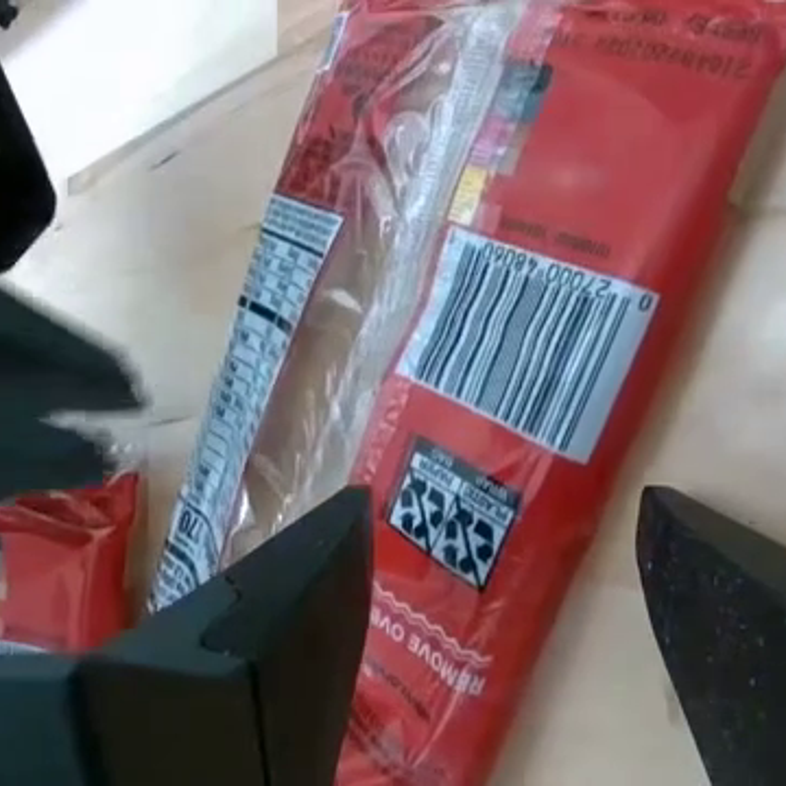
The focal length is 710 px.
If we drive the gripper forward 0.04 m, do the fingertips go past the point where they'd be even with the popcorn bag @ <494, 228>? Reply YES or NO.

YES

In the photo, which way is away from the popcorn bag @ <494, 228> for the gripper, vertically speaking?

down

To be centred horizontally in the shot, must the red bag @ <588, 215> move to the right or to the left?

left

